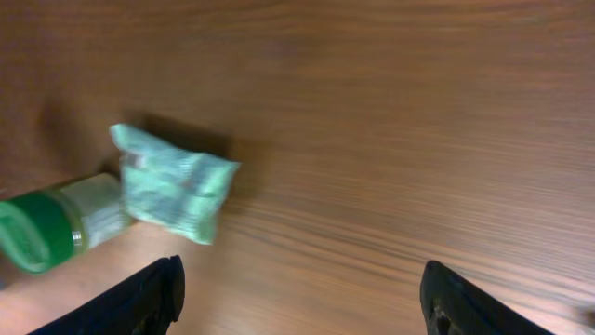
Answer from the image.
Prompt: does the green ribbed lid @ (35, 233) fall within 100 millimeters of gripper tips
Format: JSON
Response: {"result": false}

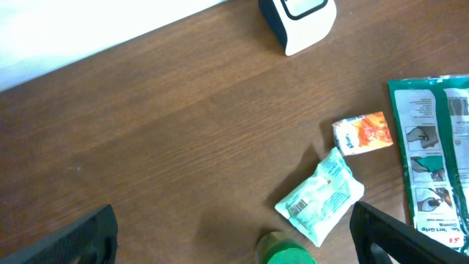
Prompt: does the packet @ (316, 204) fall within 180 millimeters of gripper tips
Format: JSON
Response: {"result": false}

